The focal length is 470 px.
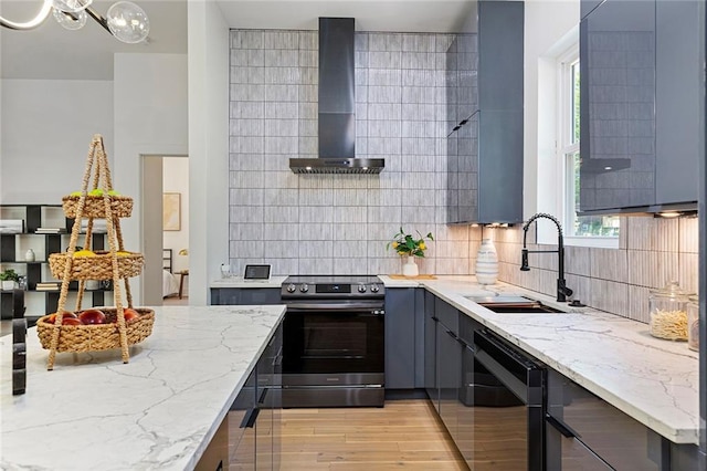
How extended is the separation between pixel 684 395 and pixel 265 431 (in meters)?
1.39

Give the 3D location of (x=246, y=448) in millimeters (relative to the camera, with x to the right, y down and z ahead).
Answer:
(-325, 648, 1435)

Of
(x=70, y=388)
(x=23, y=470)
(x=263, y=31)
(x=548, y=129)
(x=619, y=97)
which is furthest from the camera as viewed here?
(x=263, y=31)

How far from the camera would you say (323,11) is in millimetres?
3721

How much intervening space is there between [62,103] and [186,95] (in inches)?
68.3

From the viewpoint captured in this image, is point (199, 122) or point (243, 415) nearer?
point (243, 415)

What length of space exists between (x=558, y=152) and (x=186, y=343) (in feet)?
8.14

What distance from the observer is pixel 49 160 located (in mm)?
5363

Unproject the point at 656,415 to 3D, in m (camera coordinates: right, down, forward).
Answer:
(0.62, 0.37, 0.96)

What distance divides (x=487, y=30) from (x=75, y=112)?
15.1ft

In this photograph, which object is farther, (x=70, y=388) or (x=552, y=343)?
(x=552, y=343)

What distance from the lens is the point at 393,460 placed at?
2658 mm

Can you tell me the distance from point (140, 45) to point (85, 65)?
89 cm

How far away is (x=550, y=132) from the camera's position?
301cm

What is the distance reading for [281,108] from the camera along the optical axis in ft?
13.3

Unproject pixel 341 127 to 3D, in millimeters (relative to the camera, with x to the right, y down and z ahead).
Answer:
(-94, -871, 3805)

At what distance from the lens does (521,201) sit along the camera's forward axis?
323cm

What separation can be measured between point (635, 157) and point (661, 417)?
84cm

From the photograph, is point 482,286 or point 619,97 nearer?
point 619,97

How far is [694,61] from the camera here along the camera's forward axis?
122 centimetres

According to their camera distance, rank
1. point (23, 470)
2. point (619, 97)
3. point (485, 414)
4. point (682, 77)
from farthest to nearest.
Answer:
point (485, 414), point (619, 97), point (682, 77), point (23, 470)

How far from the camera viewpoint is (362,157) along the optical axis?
4.12 metres

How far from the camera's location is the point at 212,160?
137 inches
